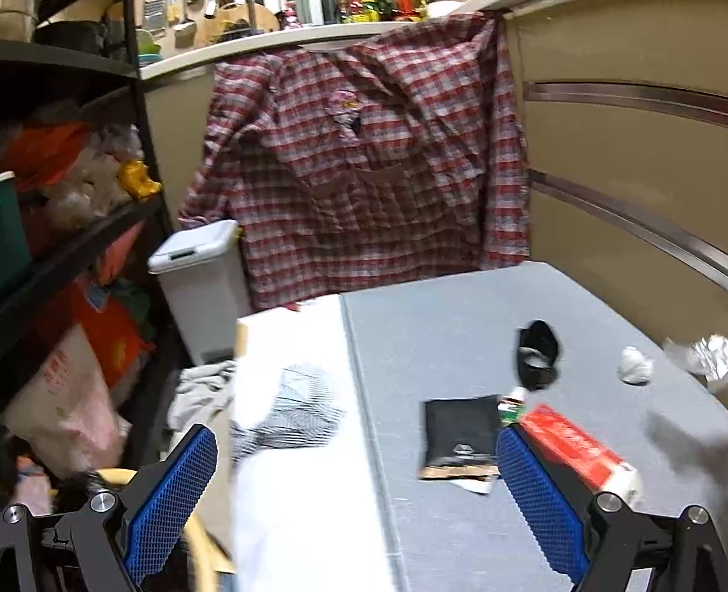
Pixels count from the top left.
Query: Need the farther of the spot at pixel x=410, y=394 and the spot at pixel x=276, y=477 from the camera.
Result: That's the spot at pixel x=410, y=394.
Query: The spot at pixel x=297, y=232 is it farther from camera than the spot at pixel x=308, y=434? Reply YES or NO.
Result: YES
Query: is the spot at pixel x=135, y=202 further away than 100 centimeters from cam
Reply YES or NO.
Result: NO
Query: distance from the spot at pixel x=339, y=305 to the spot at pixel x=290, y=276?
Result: The distance is about 55 centimeters.
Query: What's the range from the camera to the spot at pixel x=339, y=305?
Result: Its depth is about 50 centimeters.
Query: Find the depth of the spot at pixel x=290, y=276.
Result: I'd say 102 centimeters.
